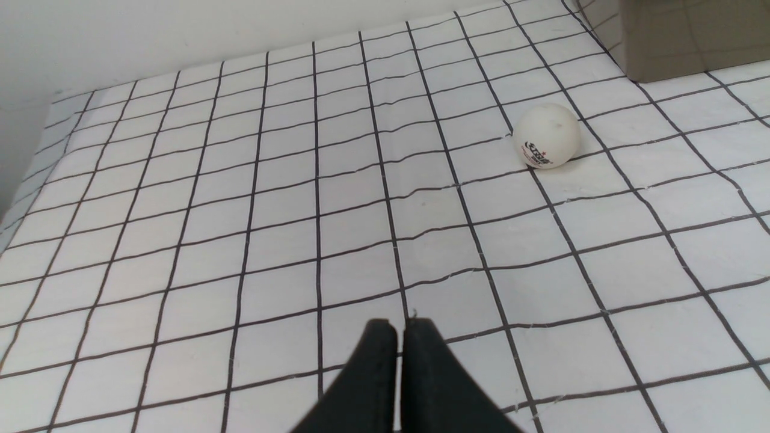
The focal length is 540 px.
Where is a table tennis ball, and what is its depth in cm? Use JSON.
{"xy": [546, 133], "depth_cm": 31.9}
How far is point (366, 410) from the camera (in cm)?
7.9
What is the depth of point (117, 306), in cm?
32.2
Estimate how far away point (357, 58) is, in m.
0.501
